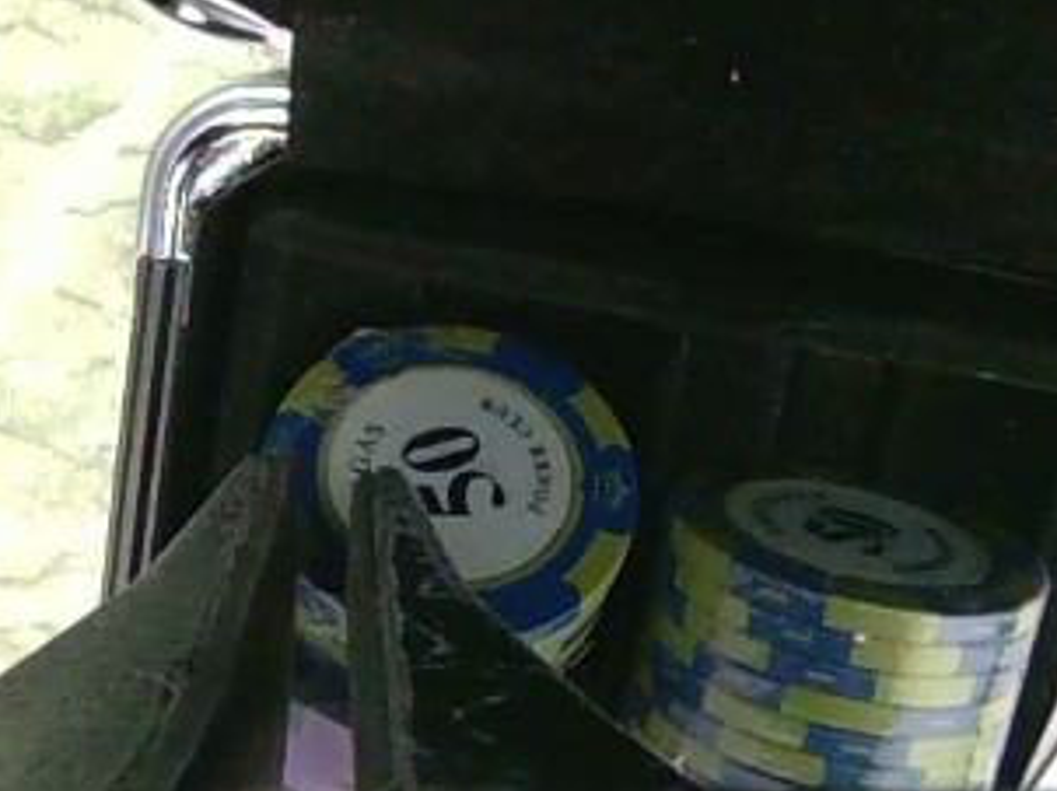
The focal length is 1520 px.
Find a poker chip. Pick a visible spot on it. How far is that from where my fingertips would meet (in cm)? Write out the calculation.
Where the fingertips would meet: at (322, 492), depth ≈ 14.9 cm
Poker chip: at (456, 407), depth ≈ 15.8 cm
Ahead = object depth − fingertip depth = 15.8 − 14.9 = 0.9 cm
Right of the fingertips ≈ 1.4 cm
Down from the fingertips ≈ -0.8 cm
Distance = √(ahead² + right² + down²) = √(0.9² + 1.4² + (-0.8)²) = 1.8 cm
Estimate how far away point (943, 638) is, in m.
0.14
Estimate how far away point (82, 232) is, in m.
0.19
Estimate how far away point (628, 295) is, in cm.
14.3
